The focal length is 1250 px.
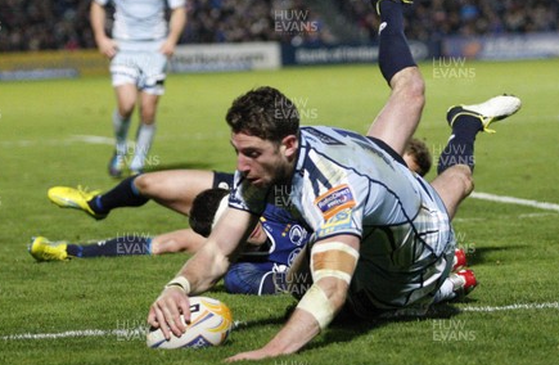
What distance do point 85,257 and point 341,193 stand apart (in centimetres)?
379

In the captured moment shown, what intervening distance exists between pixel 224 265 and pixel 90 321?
1034 millimetres

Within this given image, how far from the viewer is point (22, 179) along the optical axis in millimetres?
14081

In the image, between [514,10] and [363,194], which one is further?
[514,10]

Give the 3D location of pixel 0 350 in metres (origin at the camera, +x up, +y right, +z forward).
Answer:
(-0.79, -1.32, 5.96)

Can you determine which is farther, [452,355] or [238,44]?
[238,44]

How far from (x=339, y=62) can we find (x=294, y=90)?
601 inches

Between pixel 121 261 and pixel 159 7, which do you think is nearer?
pixel 121 261

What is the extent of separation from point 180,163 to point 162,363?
9.41 m

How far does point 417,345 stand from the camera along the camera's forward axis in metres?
5.77

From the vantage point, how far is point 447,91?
27757mm

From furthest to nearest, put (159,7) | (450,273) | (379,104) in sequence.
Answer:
1. (379,104)
2. (159,7)
3. (450,273)

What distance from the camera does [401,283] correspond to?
6.17m

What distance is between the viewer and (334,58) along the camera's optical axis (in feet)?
143

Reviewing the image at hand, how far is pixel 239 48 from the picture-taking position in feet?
137

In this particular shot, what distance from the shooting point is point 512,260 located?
8.14 metres

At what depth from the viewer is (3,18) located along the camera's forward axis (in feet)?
137

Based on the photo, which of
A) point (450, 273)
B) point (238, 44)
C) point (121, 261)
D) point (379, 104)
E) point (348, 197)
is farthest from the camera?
point (238, 44)

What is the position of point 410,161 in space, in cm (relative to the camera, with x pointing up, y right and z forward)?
(14, 88, 842)

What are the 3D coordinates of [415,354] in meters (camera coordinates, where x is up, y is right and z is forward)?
(-0.76, 0.61, 5.58)

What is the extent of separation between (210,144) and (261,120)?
12.1 meters

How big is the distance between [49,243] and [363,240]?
11.5ft

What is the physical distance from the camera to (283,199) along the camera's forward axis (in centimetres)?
562
